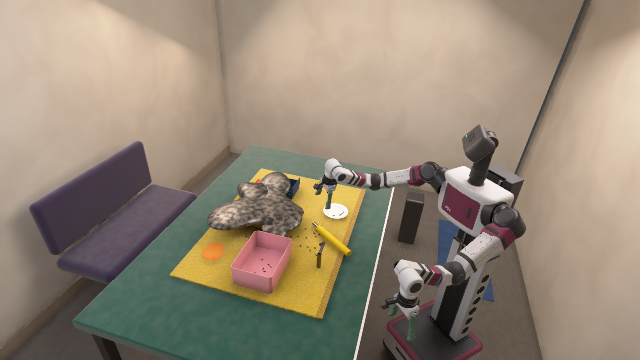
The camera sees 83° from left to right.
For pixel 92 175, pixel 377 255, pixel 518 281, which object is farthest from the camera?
pixel 518 281

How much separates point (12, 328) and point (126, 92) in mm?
1608

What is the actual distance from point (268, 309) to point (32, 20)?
1.90 meters

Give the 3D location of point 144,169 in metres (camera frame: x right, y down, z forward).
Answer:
(-1.288, -0.077, 2.666)

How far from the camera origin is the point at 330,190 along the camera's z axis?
177.8cm

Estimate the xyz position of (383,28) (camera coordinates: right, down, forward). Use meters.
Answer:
(0.542, -1.292, 3.097)

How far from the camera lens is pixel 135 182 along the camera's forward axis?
2602 millimetres

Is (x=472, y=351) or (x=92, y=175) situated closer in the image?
(x=472, y=351)

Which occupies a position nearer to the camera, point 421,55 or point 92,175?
point 92,175

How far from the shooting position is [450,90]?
125.97 inches

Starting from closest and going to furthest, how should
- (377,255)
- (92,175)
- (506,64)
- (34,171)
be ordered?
(377,255) → (34,171) → (92,175) → (506,64)

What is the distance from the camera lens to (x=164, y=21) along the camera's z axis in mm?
2804

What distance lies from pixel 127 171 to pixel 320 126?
1.89 m

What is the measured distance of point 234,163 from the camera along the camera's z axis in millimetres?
2606

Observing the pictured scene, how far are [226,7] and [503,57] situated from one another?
2.48m

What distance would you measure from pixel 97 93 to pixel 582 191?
3091 mm

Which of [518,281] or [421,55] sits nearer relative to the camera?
[518,281]

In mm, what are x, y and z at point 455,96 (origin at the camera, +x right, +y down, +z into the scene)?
(1199, -739, 3214)

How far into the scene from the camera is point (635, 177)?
1.72 meters

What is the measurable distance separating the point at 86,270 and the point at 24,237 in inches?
15.70

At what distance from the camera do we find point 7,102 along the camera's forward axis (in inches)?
72.42

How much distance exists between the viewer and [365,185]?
5.890ft

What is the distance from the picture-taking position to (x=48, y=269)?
2.25m
